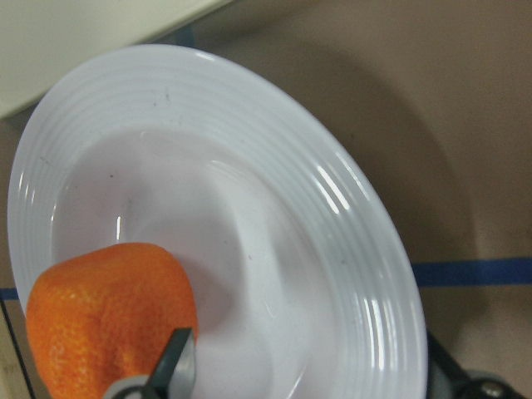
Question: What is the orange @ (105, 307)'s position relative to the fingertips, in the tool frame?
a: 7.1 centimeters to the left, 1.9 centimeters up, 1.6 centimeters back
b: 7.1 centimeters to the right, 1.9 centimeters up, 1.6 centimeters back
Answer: a

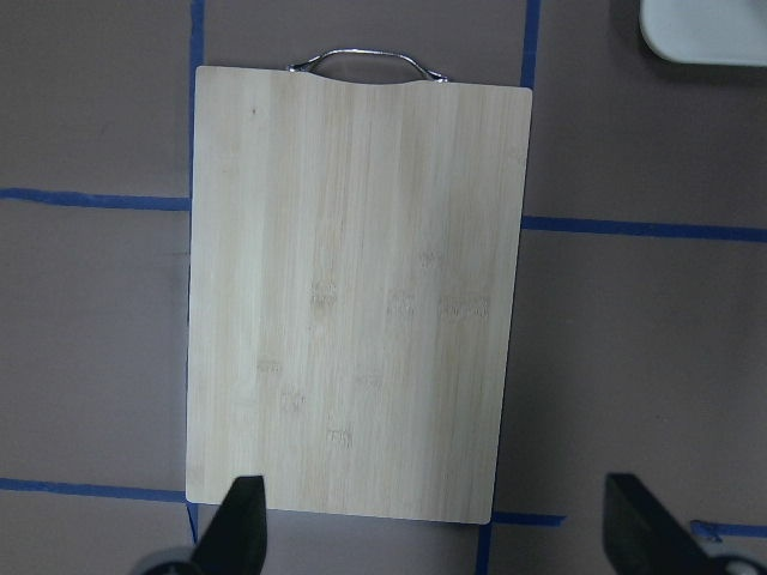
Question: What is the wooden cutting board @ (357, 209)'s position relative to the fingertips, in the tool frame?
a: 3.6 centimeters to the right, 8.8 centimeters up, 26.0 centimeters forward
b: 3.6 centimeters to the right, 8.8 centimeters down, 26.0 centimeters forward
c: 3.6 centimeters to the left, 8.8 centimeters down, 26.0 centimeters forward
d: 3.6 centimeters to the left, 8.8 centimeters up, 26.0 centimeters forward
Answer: d

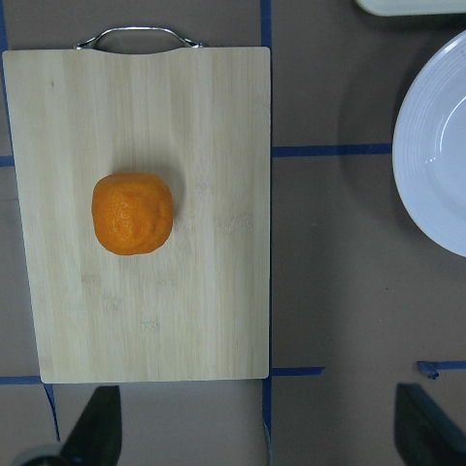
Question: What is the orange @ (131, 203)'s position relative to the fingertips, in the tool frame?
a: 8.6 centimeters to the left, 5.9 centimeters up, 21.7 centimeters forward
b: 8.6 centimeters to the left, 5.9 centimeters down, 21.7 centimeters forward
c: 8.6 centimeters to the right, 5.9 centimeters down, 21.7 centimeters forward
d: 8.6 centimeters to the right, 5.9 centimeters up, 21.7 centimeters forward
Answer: a

